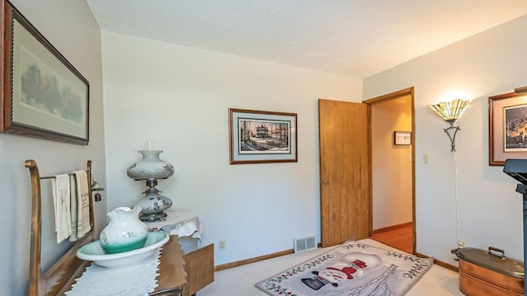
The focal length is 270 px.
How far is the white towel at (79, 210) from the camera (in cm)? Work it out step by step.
Edge pixels: (81, 170), (79, 238)
True size ~ 35.4 cm
Size in the image = sqrt((81 - 79)**2 + (238 - 170)**2) = 68 px
Distance = focal length * true size / size in the image = 270 * 35.4 / 68 = 140.6 cm
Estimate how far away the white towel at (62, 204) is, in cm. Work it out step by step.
Edge pixels: (60, 174), (63, 240)
True size ~ 29.6 cm
Size in the image = sqrt((63 - 60)**2 + (240 - 174)**2) = 66 px
Distance = focal length * true size / size in the image = 270 * 29.6 / 66 = 121.1 cm
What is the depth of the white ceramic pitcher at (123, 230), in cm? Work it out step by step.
Edge pixels: (100, 233), (148, 233)
True size ~ 23.4 cm
Size in the image = 148 - 100 = 48 px
Distance = focal length * true size / size in the image = 270 * 23.4 / 48 = 131.6 cm
